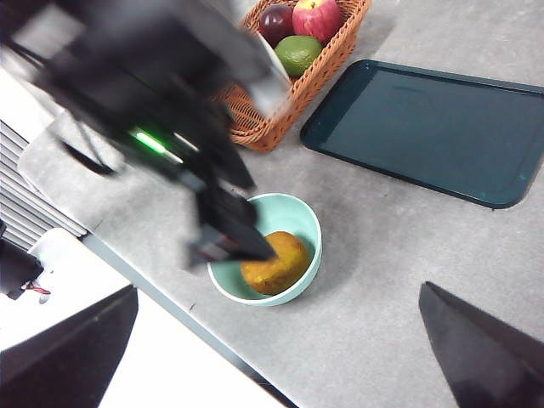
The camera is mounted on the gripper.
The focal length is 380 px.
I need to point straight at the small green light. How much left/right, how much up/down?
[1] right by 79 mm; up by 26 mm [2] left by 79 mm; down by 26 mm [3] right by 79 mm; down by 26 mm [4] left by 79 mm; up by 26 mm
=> [4] left by 79 mm; up by 26 mm
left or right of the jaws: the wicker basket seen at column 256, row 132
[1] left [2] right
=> [1] left
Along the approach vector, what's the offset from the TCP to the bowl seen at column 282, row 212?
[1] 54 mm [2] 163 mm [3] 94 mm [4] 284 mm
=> [4] 284 mm
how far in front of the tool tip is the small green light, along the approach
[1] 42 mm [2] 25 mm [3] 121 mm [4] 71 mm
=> [3] 121 mm
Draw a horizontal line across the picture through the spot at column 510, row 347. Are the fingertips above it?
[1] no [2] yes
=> [2] yes
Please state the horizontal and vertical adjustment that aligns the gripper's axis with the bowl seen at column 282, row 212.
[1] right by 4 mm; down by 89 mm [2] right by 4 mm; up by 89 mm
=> [1] right by 4 mm; down by 89 mm
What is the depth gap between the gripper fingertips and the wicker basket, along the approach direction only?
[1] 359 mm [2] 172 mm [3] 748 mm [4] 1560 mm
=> [1] 359 mm
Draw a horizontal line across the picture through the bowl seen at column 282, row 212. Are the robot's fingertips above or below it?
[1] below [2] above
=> [1] below
